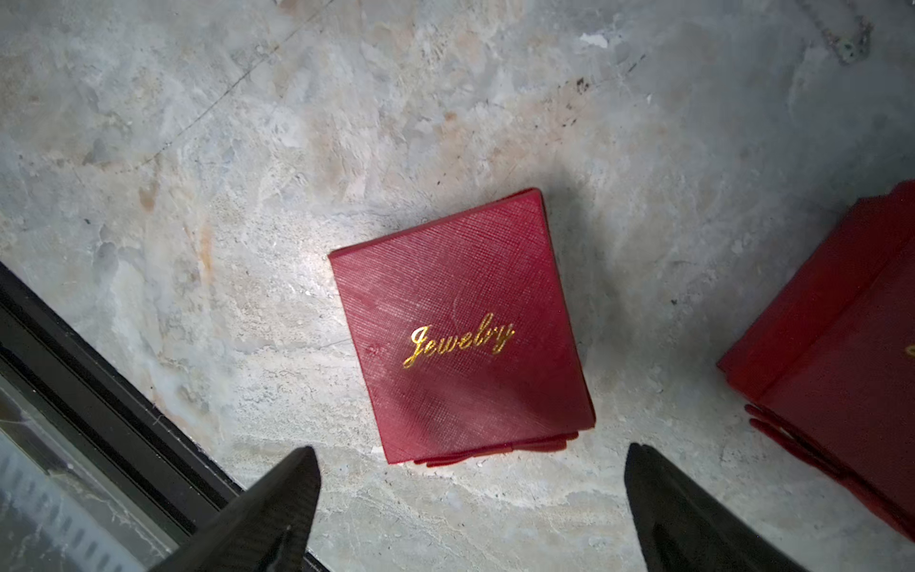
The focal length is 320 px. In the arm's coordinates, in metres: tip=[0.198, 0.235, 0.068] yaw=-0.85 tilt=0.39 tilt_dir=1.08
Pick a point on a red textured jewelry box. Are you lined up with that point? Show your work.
Red textured jewelry box: at (449, 289)
Spot straight below the gripper: (479, 413)
Offset right in the picture ≈ -0.012 m
Offset up in the picture ≈ 0.045 m
Picture right, in the arm's axes = (cos(yaw), sin(yaw)) = (cos(-0.85), sin(-0.85)) = (0.660, -0.751)
Picture up, in the arm's axes = (-sin(yaw), cos(yaw)) = (0.751, 0.660)
Move = offset right × picture right + offset up × picture up = -0.012 × (0.660, -0.751) + 0.045 × (0.751, 0.660) = (0.026, 0.039) m
Goal = tip + move = (0.198, 0.235) + (0.026, 0.039) = (0.224, 0.274) m
Distance to move = √(0.026² + 0.039²) = 0.047 m
Lined up (within 0.02 m)? 0.047 ≥ 0.02, so no
